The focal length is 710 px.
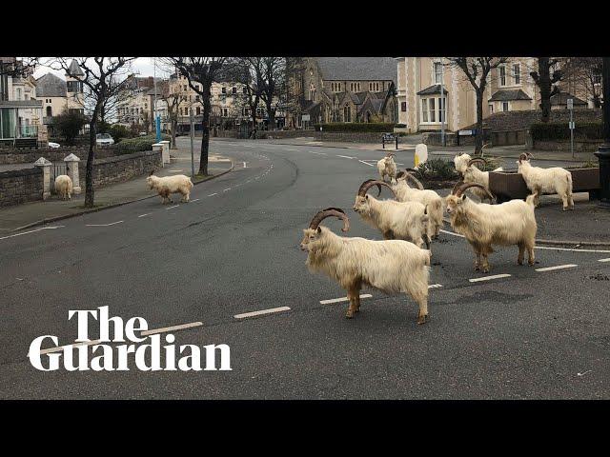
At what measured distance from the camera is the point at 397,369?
804cm

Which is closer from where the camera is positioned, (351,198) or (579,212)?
(579,212)

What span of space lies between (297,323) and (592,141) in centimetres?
3891

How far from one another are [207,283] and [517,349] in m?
6.09

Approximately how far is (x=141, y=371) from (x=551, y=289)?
267 inches

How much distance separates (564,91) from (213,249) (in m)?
64.6

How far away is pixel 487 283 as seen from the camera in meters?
12.1

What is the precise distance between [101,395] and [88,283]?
20.3ft

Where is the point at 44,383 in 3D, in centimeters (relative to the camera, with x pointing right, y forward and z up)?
(-288, 783, -171)

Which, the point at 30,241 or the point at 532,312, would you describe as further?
the point at 30,241

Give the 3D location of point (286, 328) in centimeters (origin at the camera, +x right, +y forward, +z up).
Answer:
(-26, 974, -138)

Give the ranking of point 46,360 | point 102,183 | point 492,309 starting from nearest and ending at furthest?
point 46,360 < point 492,309 < point 102,183

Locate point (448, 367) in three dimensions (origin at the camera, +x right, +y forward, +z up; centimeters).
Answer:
(164, 808, -158)

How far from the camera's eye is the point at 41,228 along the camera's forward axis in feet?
72.8

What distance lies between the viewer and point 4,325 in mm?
10391

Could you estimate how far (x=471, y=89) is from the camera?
70.2 m

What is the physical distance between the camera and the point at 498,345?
8859 mm

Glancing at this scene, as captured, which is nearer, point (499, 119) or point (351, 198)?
point (351, 198)

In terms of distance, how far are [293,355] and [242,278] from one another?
4639 mm

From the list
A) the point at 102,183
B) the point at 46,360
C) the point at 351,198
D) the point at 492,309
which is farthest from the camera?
the point at 102,183

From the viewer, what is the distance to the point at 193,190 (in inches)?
1315

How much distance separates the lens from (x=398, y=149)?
56.7m

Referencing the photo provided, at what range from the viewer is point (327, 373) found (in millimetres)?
7945
